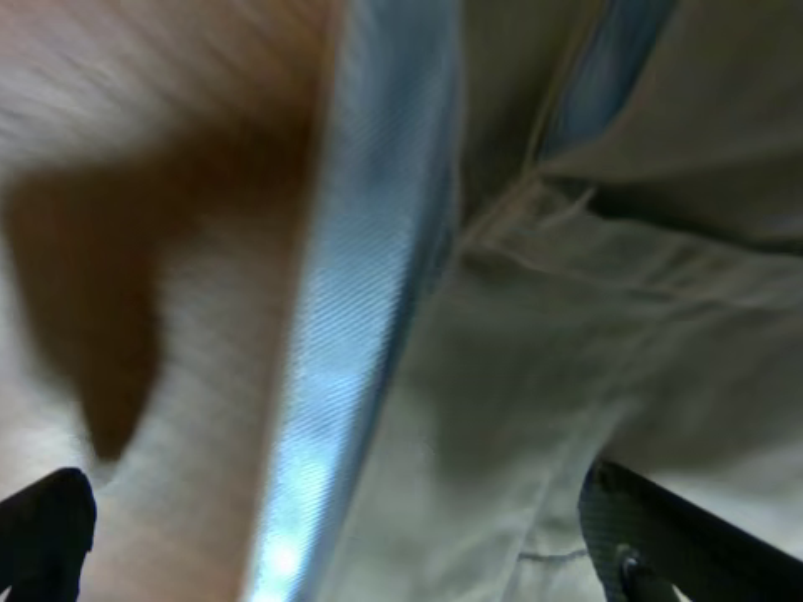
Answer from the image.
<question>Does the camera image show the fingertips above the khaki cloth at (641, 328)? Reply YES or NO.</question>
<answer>NO.</answer>
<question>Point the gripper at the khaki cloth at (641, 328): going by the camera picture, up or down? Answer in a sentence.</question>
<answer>In the wrist camera image, pointing straight at the khaki cloth requires the gripper to move up.</answer>
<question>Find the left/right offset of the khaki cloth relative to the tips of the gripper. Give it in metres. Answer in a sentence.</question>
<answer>Centering the tool tip on the khaki cloth calls for a sideways translation of 0.062 m to the right.</answer>
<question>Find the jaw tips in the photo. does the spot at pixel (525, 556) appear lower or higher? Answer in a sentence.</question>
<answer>The spot at pixel (525, 556) is lower in the photo.</answer>
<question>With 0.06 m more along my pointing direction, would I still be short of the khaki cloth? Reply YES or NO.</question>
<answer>NO.</answer>
